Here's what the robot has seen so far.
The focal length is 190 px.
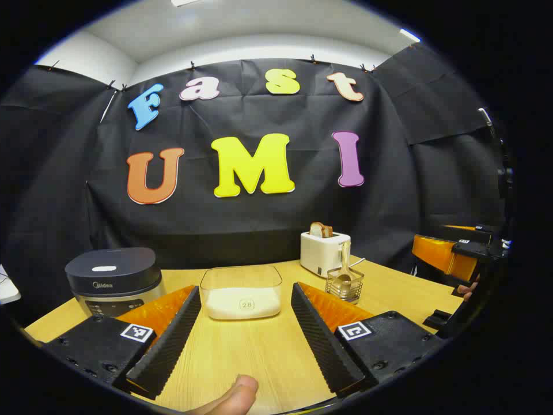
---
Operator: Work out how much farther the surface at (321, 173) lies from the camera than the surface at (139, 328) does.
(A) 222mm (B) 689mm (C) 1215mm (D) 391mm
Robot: (B)
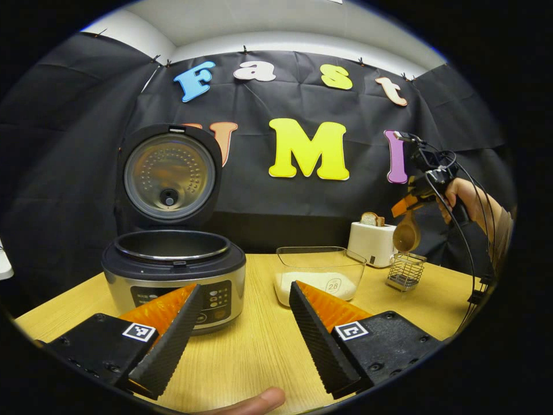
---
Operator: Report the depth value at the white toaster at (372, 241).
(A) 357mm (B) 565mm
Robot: (B)
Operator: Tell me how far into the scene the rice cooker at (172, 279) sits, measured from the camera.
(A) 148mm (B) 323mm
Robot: (A)
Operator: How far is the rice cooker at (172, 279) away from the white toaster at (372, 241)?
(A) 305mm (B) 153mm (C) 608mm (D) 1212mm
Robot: (C)
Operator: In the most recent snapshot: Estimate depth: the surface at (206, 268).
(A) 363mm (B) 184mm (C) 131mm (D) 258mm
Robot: (B)
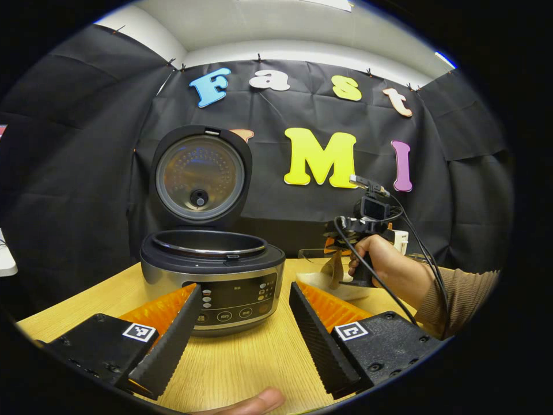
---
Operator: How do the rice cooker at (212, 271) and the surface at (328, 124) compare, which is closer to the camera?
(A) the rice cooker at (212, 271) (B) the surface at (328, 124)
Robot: (A)
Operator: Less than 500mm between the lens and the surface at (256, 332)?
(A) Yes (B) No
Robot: (A)
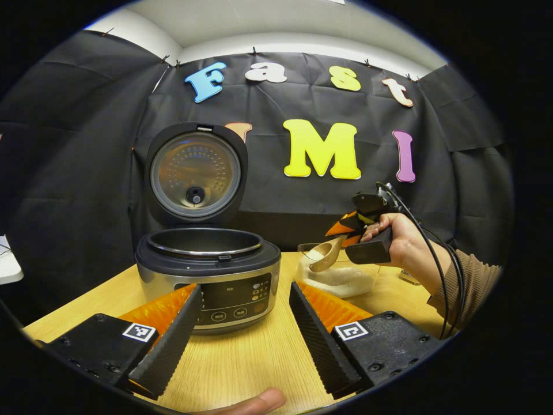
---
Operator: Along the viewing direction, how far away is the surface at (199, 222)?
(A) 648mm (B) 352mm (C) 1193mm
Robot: (B)
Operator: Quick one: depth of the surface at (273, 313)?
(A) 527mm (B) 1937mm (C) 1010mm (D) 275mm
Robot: (D)
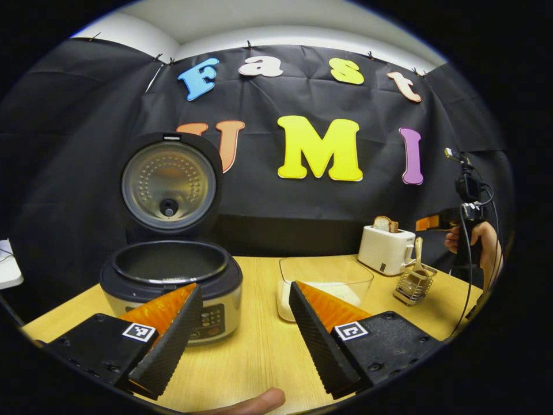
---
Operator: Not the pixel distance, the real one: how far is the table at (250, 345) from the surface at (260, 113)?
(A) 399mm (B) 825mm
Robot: (B)
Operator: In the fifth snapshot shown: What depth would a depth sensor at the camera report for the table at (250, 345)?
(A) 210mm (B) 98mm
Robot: (A)
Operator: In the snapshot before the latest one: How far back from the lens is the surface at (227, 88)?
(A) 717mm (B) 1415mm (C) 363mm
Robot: (A)
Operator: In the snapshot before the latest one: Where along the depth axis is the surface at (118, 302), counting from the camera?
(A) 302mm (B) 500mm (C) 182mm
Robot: (C)
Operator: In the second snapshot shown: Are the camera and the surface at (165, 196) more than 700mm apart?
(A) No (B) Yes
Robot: (A)
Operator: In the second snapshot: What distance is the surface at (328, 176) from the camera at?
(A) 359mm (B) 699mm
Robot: (B)
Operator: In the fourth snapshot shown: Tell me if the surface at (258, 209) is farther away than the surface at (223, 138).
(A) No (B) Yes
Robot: (B)
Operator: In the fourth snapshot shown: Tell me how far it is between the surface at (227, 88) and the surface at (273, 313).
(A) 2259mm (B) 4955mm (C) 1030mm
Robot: (C)
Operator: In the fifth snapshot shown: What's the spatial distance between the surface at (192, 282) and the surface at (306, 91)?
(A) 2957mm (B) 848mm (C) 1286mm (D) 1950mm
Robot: (B)
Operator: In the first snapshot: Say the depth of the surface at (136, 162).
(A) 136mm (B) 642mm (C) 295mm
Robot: (B)
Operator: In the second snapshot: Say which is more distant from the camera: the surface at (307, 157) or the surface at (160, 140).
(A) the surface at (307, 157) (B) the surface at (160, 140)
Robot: (A)
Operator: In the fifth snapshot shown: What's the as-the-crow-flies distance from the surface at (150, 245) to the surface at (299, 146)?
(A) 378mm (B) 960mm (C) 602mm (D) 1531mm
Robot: (C)
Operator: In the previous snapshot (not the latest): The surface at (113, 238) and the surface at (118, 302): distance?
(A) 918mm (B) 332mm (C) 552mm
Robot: (C)
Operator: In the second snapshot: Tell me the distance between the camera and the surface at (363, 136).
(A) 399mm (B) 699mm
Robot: (B)
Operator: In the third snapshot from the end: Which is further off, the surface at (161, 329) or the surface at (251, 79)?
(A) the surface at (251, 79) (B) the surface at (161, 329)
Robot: (A)
